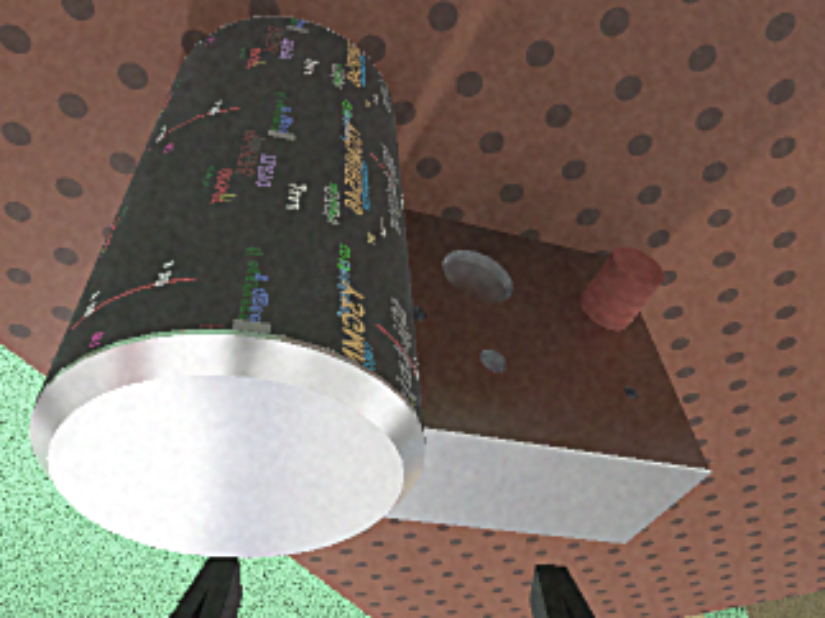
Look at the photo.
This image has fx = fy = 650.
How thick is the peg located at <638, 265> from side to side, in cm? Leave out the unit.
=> 2
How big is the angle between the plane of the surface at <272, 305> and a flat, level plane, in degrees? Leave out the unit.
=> 90
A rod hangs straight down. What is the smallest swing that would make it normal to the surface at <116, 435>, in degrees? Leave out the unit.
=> 0
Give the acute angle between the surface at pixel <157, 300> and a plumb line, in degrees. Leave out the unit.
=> 0
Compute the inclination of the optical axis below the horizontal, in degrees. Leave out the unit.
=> 45
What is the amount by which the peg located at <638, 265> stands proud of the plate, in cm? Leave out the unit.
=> 2
